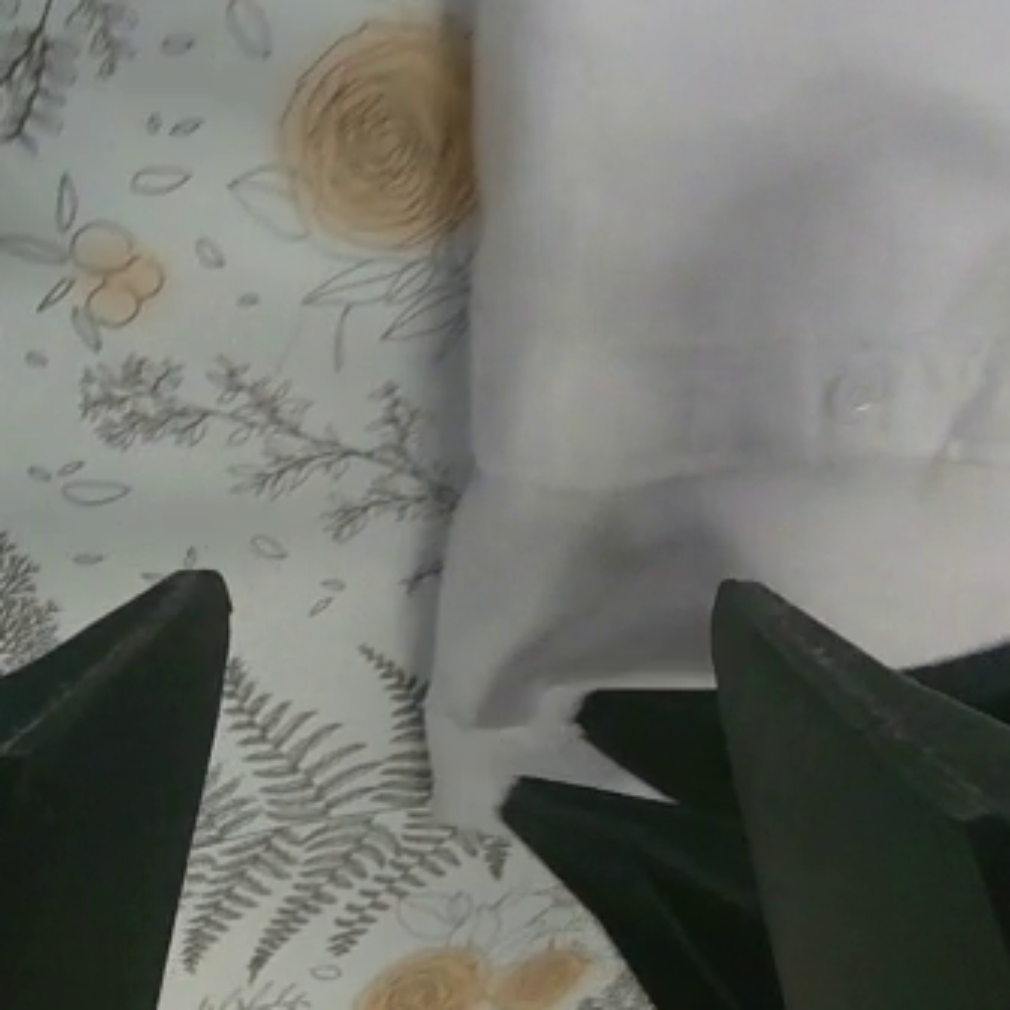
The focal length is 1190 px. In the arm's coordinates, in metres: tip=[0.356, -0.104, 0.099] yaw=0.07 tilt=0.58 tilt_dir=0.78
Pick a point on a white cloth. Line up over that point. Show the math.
White cloth: pixel (972, 101)
Where the gripper would land: (273, 365)
Offset right in the image ≈ 0.140 m
Offset up in the image ≈ 0.036 m
Image right, in the arm's axes = (cos(yaw), sin(yaw)) = (cos(0.07), sin(0.07)) = (0.998, 0.070)
Image up, in the arm's axes = (-sin(yaw), cos(yaw)) = (-0.070, 0.998)
Move = offset right · image right + offset up · image up = 0.140 · (0.998, 0.070) + 0.036 · (-0.070, 0.998) = (0.137, 0.046) m
Goal = tip + move = (0.356, -0.104) + (0.137, 0.046) = (0.493, -0.058) m
Distance to move = √(0.137² + 0.046²) = 0.145 m
Already lined up (within 0.02 m)? 0.145 ≥ 0.02, so no
